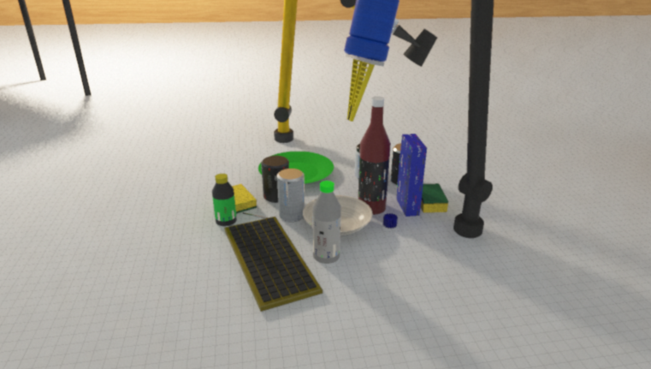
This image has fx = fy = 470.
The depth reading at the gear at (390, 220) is 3.8 feet.
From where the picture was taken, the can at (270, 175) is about 4.1 feet away.
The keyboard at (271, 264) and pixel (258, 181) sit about 1.4 feet from each other.
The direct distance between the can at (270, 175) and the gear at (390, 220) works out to 1.1 feet.
